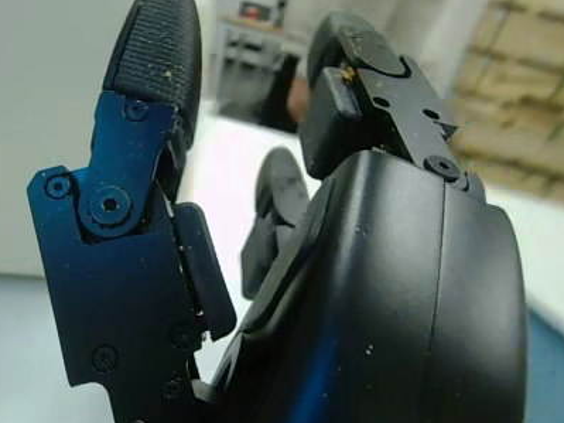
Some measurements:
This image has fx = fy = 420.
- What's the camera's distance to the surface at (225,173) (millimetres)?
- 444 mm.
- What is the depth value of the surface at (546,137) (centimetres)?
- 226.2 cm.
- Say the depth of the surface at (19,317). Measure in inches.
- 8.4 in.
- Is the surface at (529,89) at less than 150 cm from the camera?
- No.
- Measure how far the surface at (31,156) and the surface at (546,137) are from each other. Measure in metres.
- 2.503 m.
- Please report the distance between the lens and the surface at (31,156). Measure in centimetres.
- 19.8 cm.
